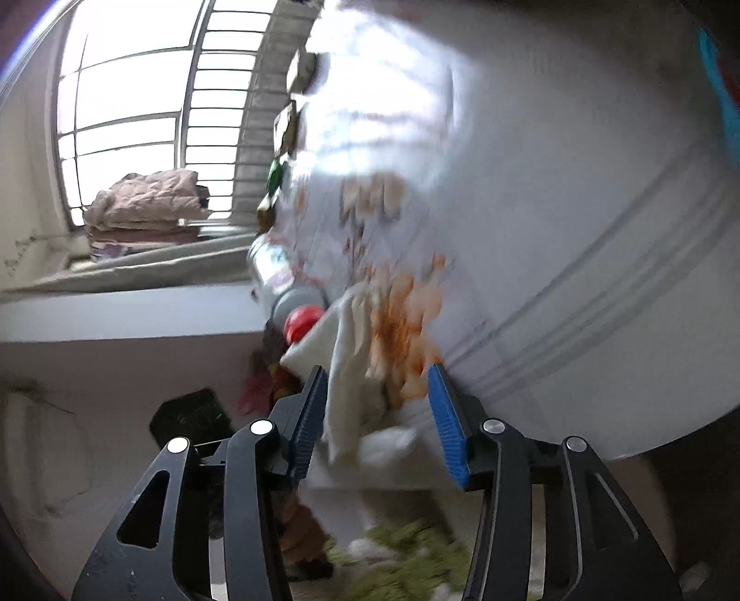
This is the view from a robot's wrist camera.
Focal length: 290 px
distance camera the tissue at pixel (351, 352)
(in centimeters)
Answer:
17.2 cm
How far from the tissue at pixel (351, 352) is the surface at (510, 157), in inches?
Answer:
5.4 in
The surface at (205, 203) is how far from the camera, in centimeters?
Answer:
156.7 cm
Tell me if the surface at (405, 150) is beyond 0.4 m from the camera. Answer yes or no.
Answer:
no
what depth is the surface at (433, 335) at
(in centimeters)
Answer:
15.2 cm
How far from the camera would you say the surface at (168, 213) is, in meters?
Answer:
1.285 m
